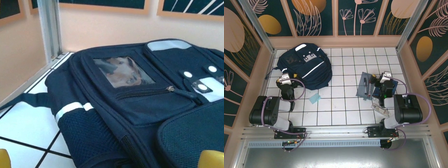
* **the dark strap seen at <36, 99> offset from gripper (L/R) (inches; use signs: + is right):** -4.5
* **the dark strap seen at <36, 99> depth (from camera) (inches):** 12.9
